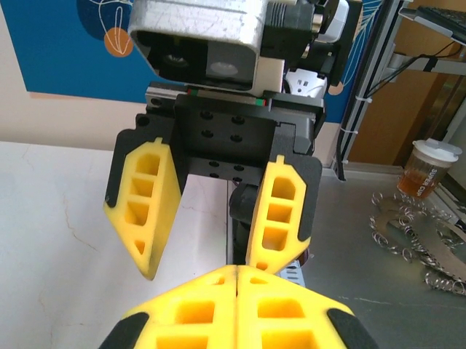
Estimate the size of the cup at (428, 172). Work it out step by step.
Actual span ≈ 14.0 cm
Endpoints: (419, 198), (439, 142)
Span in the image = √((439 - 419)² + (198 - 142)²) = 59 px
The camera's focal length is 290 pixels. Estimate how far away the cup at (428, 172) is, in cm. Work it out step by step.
Distance = focal length · actual span / span in the image = 290 · 14.0 / 59 = 68.8 cm
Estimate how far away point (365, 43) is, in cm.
62.4
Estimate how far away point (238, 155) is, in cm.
16.8
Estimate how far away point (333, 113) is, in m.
0.720
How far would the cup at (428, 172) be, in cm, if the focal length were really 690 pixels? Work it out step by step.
Distance = focal length · actual span / span in the image = 690 · 14.0 / 59 = 163.7 cm
